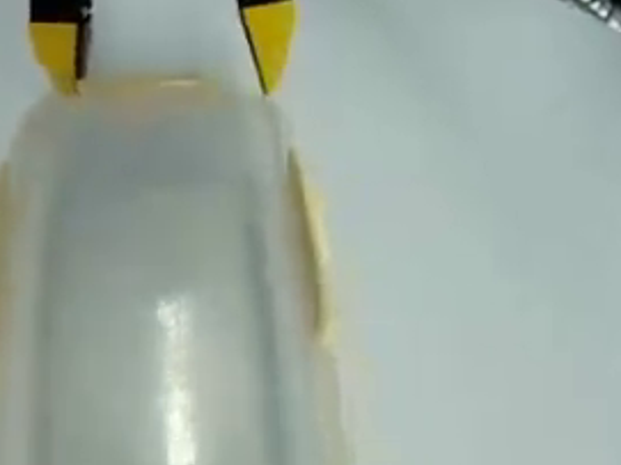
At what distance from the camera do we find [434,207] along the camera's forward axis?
0.963 feet

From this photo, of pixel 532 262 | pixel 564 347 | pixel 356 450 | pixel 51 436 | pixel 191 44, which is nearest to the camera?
pixel 51 436

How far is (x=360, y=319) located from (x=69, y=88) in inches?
6.77

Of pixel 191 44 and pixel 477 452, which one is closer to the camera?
pixel 477 452

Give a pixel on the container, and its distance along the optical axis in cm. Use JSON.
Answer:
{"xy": [159, 335], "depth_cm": 19.7}

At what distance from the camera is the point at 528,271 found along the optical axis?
289 millimetres

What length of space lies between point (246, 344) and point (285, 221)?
73 millimetres

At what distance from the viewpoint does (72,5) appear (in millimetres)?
163

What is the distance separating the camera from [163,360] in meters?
0.19

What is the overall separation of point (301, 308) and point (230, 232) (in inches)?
2.06

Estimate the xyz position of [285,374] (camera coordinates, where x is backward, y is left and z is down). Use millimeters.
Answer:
(-203, 10, 61)

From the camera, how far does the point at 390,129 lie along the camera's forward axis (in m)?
0.33

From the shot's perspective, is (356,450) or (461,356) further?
(461,356)

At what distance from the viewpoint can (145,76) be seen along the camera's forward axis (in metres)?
0.30

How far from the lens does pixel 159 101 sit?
0.29 metres

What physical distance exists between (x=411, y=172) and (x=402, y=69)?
12.2 cm

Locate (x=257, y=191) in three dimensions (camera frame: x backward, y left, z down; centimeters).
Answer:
(-25.9, 2.7, -2.2)

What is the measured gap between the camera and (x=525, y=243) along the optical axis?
30.2cm
